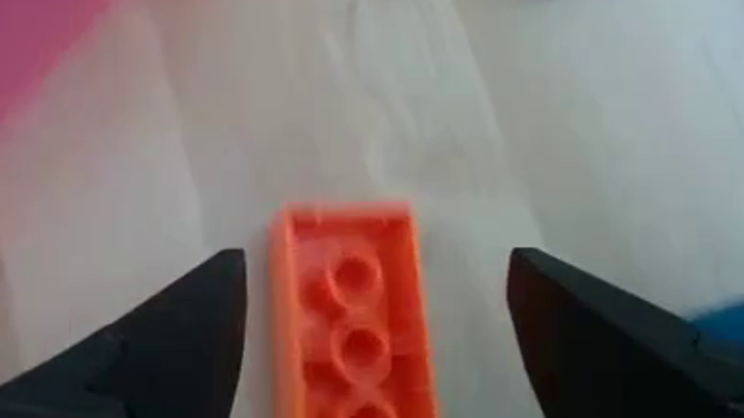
Prompt: in gripper frame, up/down to the orange block near (359, 359)?
1) down 3.2 cm 2) up 3.2 cm
Response: 1

Prompt: How far ahead of the fingertips, along the gripper's axis, is the orange block near (359, 359)?
1) 1.8 cm 2) 3.5 cm
Response: 1

